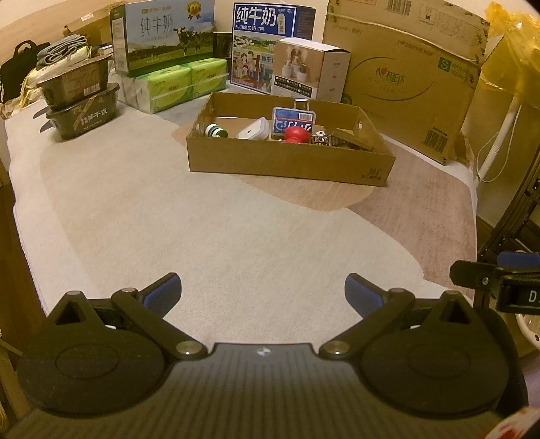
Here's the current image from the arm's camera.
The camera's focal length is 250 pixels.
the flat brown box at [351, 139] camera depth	42.7 cm
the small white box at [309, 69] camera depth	46.1 cm
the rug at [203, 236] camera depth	30.1 cm
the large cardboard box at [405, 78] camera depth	44.2 cm
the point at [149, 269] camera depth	26.0 cm
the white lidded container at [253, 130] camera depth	40.2 cm
